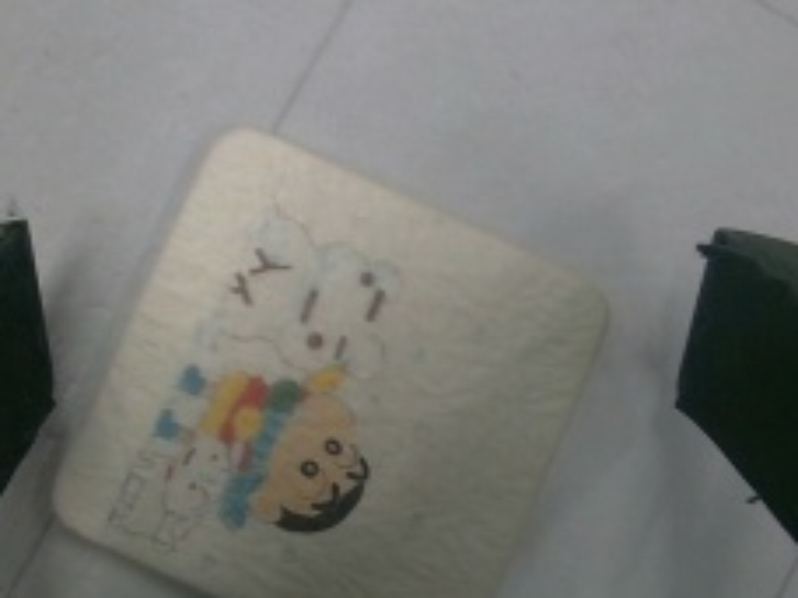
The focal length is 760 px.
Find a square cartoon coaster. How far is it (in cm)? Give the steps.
Location: (313, 452)
Endpoints: (129, 316), (532, 496)
Size in the image = √((532 - 129)² + (496 - 316)²) = 441 px
True size ≈ 5.7 cm
Depth = focal length · true size / size in the image = 760 · 5.7 / 441 = 9.8 cm
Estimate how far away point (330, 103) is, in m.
0.10
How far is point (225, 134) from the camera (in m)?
0.10
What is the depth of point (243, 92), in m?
0.10
